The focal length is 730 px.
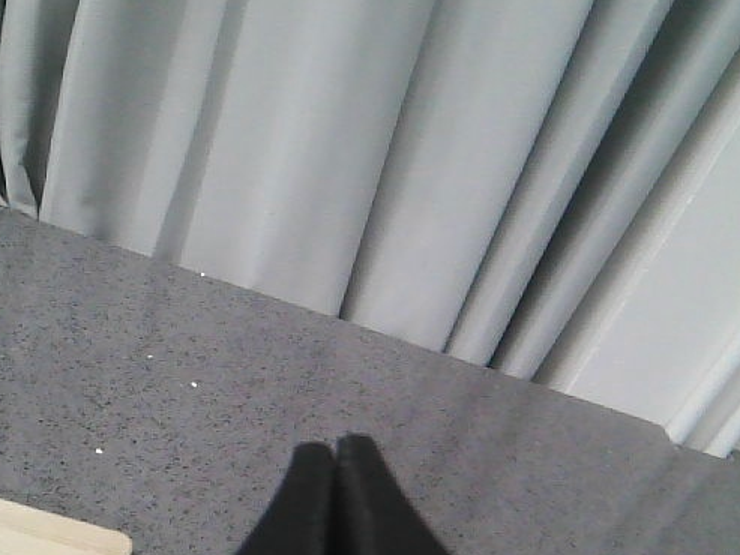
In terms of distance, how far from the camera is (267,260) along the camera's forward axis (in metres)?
0.689

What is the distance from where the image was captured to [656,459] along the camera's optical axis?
0.709 meters

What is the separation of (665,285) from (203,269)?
436mm

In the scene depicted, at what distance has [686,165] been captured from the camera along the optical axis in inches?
25.88

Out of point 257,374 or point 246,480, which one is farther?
point 257,374

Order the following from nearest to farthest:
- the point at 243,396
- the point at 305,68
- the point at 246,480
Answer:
the point at 246,480 < the point at 243,396 < the point at 305,68

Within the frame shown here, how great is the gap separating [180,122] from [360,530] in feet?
2.029

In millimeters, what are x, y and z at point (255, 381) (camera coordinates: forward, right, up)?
(581, -91, -83)

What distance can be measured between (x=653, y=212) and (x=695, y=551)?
29.0 cm

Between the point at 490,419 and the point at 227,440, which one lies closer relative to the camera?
the point at 227,440

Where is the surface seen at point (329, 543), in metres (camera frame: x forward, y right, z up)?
(0.084, -0.005, -0.031)

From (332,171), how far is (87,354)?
25.7cm

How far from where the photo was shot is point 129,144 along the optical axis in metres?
0.656

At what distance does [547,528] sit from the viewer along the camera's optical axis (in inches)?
22.02

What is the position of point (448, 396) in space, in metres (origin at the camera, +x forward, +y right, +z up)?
(0.668, 0.071, -0.108)

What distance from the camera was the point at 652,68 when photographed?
2.096 ft

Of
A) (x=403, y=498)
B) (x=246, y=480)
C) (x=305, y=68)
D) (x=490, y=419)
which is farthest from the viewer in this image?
(x=490, y=419)

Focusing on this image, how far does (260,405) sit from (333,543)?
480 millimetres

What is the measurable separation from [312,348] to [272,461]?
0.158m

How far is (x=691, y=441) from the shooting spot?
0.758 meters

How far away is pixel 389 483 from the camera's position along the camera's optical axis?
96 mm

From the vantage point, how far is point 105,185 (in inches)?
26.26

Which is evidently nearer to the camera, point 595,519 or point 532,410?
point 595,519
